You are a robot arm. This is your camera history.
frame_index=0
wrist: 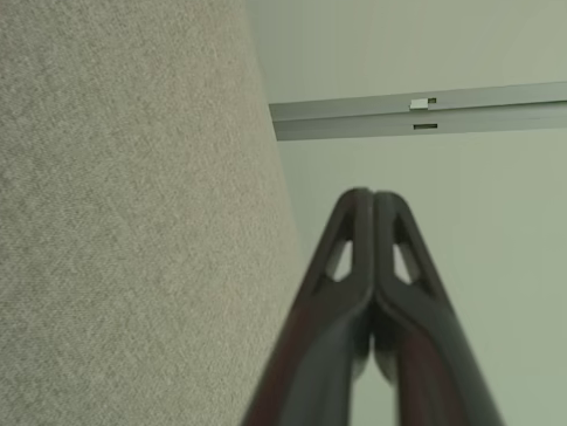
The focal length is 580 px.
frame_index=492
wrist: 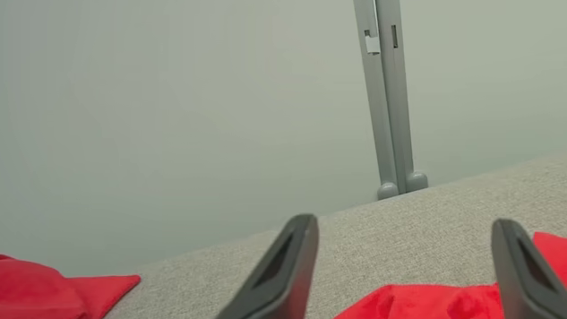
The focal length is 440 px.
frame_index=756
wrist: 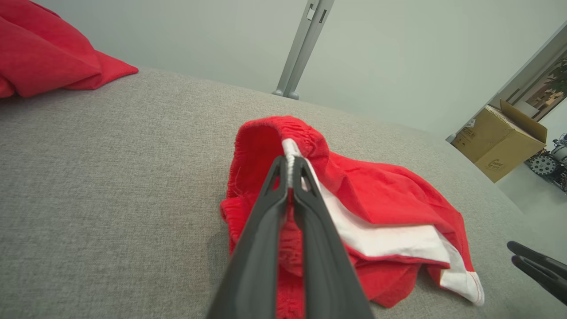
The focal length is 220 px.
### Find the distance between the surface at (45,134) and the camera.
0.168 m

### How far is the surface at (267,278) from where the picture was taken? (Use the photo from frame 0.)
0.403 m

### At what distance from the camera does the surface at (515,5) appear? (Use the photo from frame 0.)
0.604 m

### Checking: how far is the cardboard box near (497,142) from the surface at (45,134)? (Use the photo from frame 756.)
1.383 m

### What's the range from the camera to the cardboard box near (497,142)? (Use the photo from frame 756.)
0.921 m

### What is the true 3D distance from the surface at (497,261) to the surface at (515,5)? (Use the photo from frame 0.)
0.423 m

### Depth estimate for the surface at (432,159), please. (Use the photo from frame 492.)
0.749 m

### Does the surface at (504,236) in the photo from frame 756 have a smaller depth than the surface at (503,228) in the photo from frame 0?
yes

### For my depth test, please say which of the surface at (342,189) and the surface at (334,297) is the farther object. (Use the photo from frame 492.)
the surface at (342,189)

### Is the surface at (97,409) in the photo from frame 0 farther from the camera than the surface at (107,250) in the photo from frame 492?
no

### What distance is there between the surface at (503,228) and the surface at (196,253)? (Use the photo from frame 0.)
0.663 m

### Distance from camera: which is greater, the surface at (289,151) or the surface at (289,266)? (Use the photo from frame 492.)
the surface at (289,151)

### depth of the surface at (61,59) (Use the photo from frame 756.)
0.186 m

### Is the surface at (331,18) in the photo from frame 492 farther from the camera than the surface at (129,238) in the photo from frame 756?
yes

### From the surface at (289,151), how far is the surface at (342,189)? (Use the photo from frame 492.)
0.113 m

